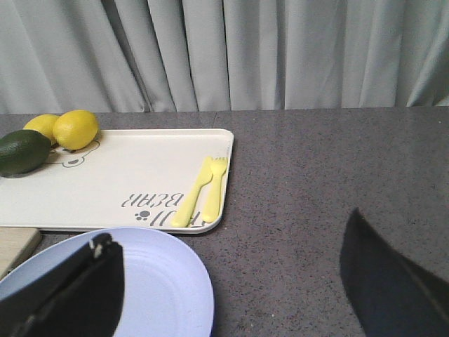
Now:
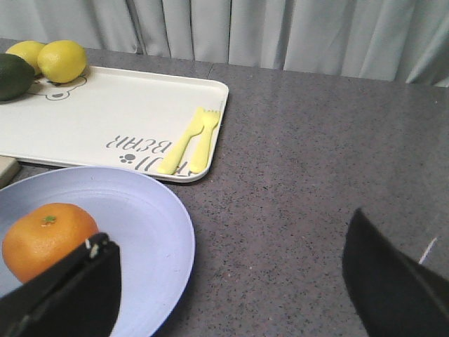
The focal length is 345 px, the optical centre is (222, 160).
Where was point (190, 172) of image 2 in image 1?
[203, 222]
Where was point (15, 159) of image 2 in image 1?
[37, 229]
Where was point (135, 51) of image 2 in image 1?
[142, 110]
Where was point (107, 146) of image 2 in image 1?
[123, 205]
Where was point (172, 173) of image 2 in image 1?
[186, 225]
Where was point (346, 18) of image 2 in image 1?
[337, 55]
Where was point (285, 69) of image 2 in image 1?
[286, 108]
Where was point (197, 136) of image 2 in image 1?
[207, 185]
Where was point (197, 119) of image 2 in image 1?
[206, 168]
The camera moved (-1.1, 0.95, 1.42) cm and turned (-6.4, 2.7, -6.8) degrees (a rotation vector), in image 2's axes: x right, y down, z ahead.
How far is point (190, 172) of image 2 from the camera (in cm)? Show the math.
In image 1: (203, 222)
Lens distortion: small
With the camera's turn undone = (203, 222) rotated by (6.4, -2.7, 6.8) degrees = (182, 179)
Shift in x = 182 - 190 = -8 px, too small to triangulate
Estimated depth ≈ 43.0 cm
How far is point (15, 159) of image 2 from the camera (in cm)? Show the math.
In image 1: (37, 229)
Lens distortion: small
With the camera's turn undone = (37, 229) rotated by (6.4, -2.7, 6.8) degrees = (13, 168)
Shift in y = 168 - 159 = 9 px, too small to triangulate
Estimated depth ≈ 41.5 cm
